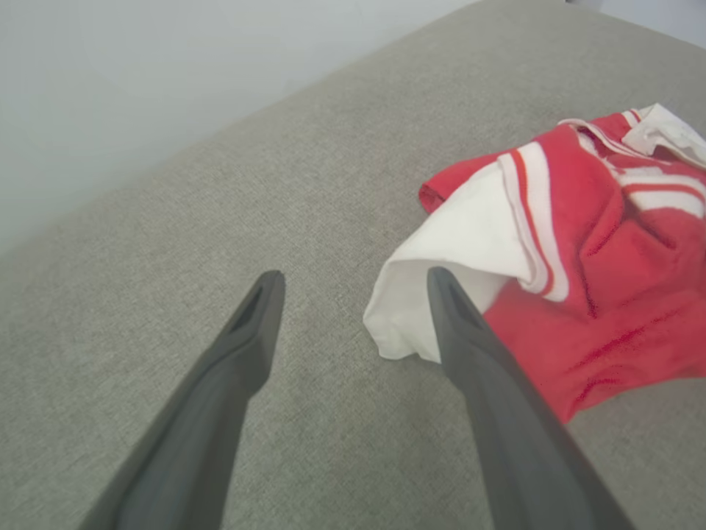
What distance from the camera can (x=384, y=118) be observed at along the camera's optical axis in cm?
30.3

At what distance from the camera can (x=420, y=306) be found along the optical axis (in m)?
0.16

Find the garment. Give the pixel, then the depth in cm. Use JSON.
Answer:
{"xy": [610, 251], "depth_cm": 10.9}

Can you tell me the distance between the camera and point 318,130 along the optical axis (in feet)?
1.01

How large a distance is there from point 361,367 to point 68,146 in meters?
0.43

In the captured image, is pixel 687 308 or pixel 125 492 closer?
pixel 125 492

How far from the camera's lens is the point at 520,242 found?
12.1 centimetres

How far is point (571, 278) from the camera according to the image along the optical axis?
0.11 m

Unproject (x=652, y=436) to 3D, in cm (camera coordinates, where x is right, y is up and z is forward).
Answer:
(14.5, -8.3, 16.3)

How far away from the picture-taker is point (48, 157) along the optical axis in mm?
395

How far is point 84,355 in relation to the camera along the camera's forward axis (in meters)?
0.21

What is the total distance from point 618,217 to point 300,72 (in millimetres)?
516

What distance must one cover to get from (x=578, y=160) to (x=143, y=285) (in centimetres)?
24.4

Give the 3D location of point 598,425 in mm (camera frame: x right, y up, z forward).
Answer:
(117, -78, 166)

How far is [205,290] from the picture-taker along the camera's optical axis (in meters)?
0.22

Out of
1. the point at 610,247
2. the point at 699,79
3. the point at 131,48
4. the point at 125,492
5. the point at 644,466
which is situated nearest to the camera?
the point at 125,492

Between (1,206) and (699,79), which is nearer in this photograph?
(699,79)

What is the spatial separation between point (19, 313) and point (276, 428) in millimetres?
193
